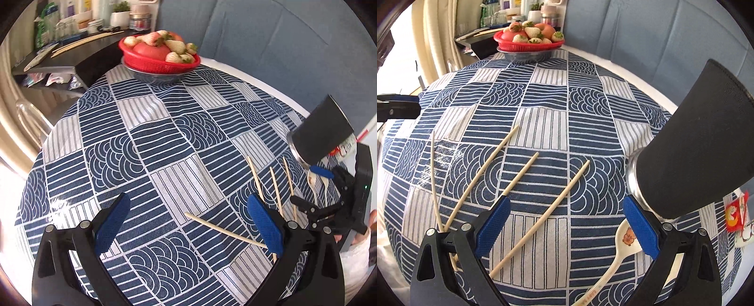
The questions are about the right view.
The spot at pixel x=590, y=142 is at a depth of 0.183 m.
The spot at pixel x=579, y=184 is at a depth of 0.151 m.
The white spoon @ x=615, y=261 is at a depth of 0.103 m.
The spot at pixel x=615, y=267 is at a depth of 0.098 m.
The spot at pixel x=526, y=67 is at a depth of 0.270 m.
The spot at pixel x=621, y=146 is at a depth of 0.185 m.
